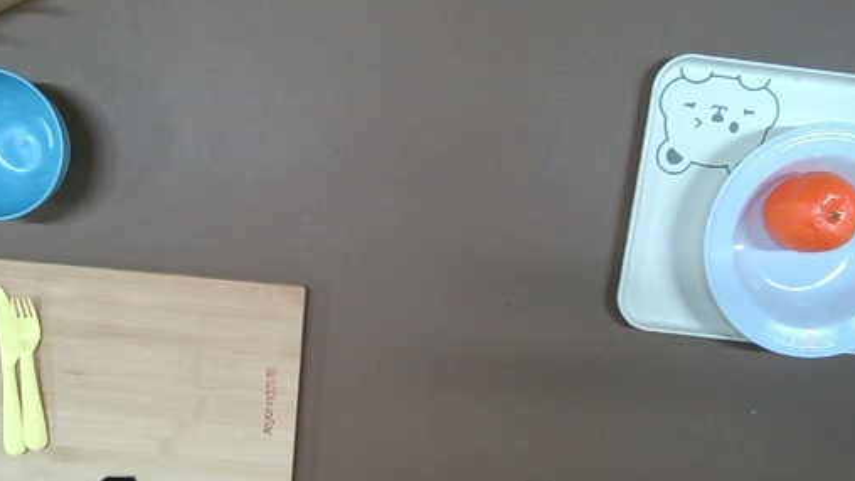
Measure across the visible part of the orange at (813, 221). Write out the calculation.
Physical size ≈ 7.1 cm
Endpoints: (813, 172), (813, 251)
Apparent size = 251 - 172 = 79 px
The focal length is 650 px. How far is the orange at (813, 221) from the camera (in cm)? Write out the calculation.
Distance from the camera = focal length × physical size / apparent size = 650 × 7.1 / 79 = 58.4 cm
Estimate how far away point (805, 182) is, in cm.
58.2
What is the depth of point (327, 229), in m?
0.638
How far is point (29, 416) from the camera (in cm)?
64.9
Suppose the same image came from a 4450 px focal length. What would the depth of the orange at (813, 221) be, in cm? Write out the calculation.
Distance from the camera = focal length × physical size / apparent size = 4450 × 7.1 / 79 = 399.9 cm
